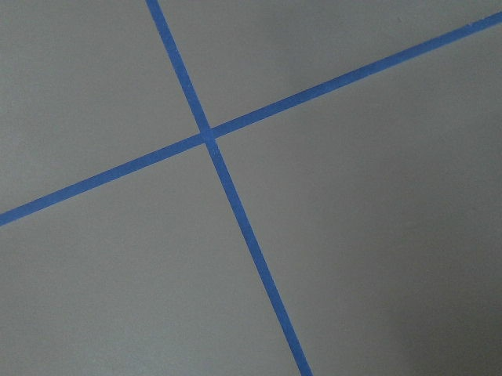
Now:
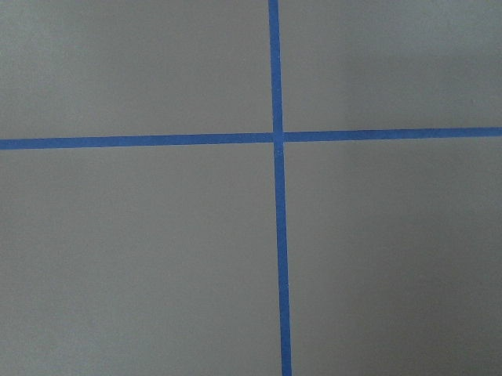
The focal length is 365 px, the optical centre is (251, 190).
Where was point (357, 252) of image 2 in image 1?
[333, 223]
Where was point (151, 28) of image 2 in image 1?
[33, 71]
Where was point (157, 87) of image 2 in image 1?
[63, 130]
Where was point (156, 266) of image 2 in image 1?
[133, 312]
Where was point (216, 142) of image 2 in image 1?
[146, 164]
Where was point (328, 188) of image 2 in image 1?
[279, 169]
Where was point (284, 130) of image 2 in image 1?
[211, 126]
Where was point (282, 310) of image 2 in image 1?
[277, 309]
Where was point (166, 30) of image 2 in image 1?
[49, 68]
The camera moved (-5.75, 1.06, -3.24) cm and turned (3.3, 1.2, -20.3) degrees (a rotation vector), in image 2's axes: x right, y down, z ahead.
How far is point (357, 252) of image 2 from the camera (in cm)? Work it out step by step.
Match in image 1: (333, 223)
Lens distortion: small
With the camera's turn undone = (333, 223) rotated by (-3.3, -1.2, 20.3) degrees = (306, 269)
Disparity in x = 306 - 357 = -51 px
Pixels from centre = 306 - 251 = 55 px
Depth = (focal length · move right - pixels from centre · move ahead) / disparity = (365 · (-5.75) - 55 · (-3.24)) / (-51) = (-2098.75 - (-178.2)) / (-51) = -1920.55 / (-51) = 37.7 cm
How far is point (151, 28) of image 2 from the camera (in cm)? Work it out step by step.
Match in image 1: (33, 71)
Lens distortion: small
With the camera's turn undone = (33, 71) rotated by (-3.3, -1.2, 20.3) degrees = (79, 24)
Disparity in x = 79 - 151 = -72 px
Pixels from centre = 79 - 251 = -172 px
Depth = (focal length · move right - pixels from centre · move ahead) / disparity = (365 · (-5.75) - (-172) · (-3.24)) / (-72) = (-2098.75 - 557.28) / (-72) = -2656.03 / (-72) = 36.9 cm
